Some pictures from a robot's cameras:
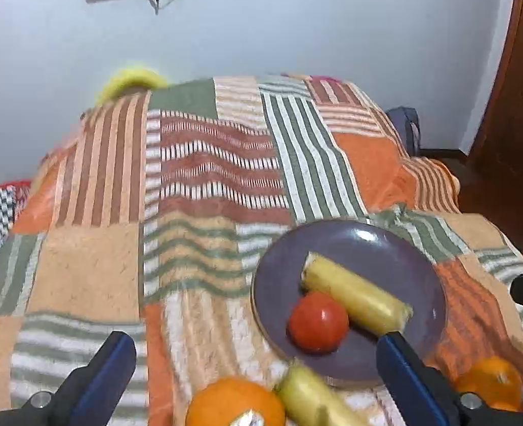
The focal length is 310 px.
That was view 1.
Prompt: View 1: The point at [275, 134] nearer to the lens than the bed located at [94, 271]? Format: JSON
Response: {"result": false}

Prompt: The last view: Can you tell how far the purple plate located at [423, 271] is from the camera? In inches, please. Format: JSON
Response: {"result_in": 12}

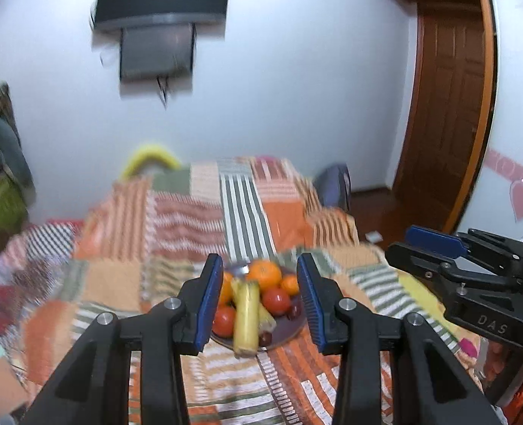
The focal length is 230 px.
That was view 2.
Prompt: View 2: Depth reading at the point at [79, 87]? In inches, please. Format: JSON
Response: {"result_in": 33}

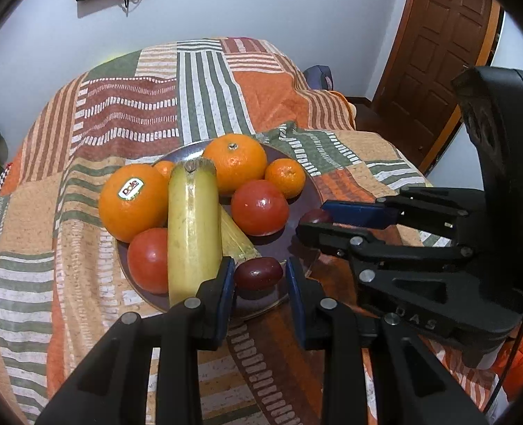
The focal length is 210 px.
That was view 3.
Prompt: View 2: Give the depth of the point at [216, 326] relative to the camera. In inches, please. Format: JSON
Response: {"result_in": 12}

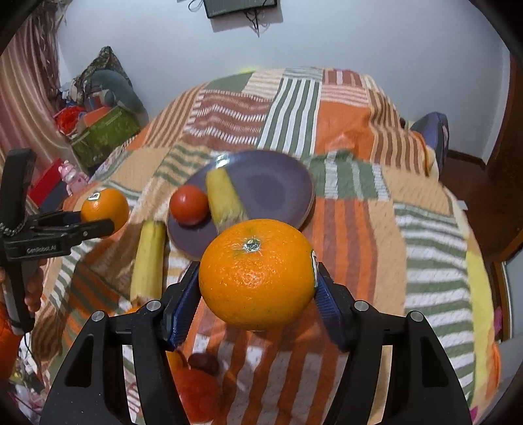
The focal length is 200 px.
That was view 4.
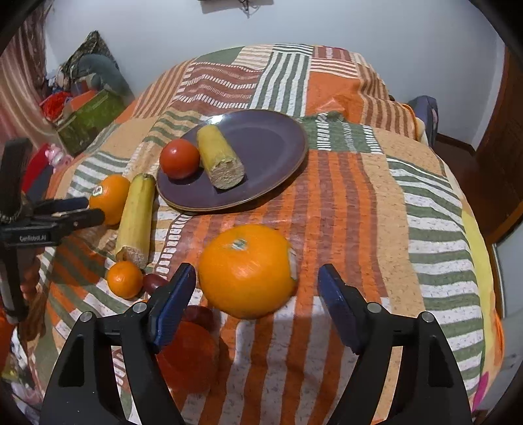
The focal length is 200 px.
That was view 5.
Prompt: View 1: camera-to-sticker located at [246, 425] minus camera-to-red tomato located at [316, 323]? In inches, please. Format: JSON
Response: {"result_in": -3}

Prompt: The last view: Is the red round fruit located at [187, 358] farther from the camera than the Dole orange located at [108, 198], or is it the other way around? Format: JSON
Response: {"result": "Dole orange"}

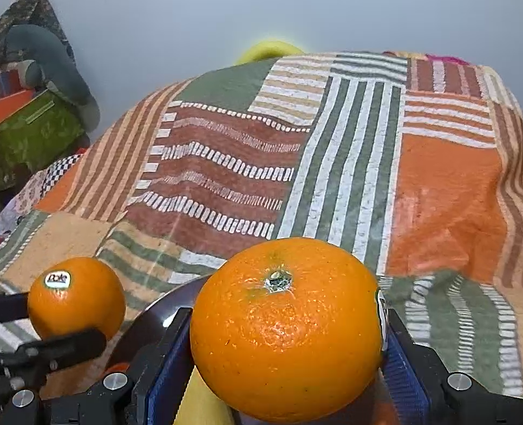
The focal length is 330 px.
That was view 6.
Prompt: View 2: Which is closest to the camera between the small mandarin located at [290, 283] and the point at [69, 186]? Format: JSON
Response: {"result": "small mandarin located at [290, 283]"}

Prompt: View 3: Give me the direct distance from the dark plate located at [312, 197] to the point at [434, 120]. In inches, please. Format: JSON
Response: {"result_in": 74}

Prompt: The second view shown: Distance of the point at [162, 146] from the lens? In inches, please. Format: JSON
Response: {"result_in": 48}

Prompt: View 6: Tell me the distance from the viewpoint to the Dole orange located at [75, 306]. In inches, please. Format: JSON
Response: {"result_in": 6}

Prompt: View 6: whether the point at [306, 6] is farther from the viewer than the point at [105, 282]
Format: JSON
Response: {"result": true}

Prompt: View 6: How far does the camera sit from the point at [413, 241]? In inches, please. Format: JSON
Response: {"result_in": 10}

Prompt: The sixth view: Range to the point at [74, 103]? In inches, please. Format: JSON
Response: {"result_in": 52}

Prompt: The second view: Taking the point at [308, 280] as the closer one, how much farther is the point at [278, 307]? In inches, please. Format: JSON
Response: {"result_in": 10}

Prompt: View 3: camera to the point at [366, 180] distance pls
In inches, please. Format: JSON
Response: {"result_in": 9}

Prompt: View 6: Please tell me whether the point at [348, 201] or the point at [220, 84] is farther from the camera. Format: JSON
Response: {"result": "point at [220, 84]"}

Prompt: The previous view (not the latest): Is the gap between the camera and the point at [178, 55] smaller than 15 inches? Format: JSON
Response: {"result": false}

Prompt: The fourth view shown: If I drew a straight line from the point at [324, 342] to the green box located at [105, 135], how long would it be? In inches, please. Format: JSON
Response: {"result_in": 62}

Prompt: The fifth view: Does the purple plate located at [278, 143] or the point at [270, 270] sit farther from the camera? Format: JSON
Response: {"result": "purple plate located at [278, 143]"}

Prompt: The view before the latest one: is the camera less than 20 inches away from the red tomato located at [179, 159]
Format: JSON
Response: {"result": true}

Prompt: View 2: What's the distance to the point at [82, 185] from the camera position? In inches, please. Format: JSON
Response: {"result_in": 43}

